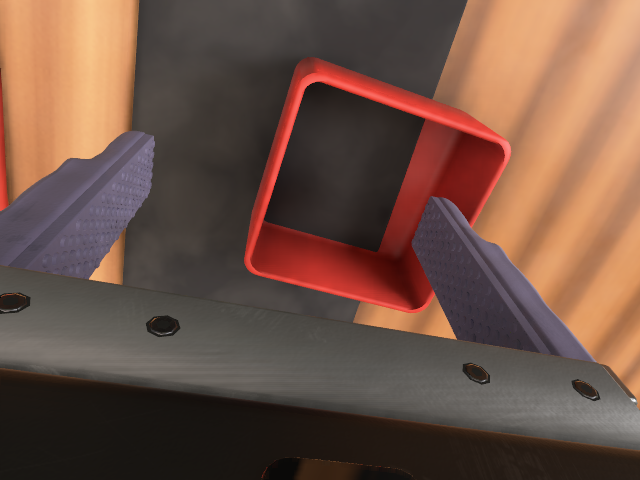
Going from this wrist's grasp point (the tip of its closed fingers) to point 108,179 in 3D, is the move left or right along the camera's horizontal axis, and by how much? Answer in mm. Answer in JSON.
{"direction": "left", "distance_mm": 49}

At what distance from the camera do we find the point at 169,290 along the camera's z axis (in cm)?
25.7

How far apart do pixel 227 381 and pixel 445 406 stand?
3.2 centimetres

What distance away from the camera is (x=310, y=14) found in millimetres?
195

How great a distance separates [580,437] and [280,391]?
46mm

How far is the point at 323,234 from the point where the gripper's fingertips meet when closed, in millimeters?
65

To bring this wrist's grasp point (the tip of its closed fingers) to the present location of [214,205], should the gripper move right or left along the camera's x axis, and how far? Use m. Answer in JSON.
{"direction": "left", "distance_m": 0.043}

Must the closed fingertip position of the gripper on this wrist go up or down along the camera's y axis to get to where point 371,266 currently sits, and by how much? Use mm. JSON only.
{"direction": "down", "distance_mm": 33}

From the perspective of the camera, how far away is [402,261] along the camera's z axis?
252mm

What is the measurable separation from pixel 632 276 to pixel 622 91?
118mm

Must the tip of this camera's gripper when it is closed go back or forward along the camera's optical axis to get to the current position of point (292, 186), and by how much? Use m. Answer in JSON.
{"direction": "forward", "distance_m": 0.047}

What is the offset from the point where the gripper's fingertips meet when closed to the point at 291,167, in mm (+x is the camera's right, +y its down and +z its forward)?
(-3, -18, 42)

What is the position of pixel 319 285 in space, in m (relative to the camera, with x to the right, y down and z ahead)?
(0.000, 0.021, 0.207)

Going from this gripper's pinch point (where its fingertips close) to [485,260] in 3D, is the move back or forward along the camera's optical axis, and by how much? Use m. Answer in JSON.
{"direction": "back", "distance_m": 0.042}

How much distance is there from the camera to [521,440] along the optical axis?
64 mm

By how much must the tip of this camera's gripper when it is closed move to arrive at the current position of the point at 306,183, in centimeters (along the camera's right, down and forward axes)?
(0.4, -1.0, 4.7)

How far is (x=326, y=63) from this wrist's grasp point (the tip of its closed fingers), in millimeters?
60

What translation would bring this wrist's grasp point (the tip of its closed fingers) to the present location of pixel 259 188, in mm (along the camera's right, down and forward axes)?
(-19, -7, 42)

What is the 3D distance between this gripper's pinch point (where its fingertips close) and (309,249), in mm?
55

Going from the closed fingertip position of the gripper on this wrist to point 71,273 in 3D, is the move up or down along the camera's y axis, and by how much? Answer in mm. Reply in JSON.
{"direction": "down", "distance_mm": 27}
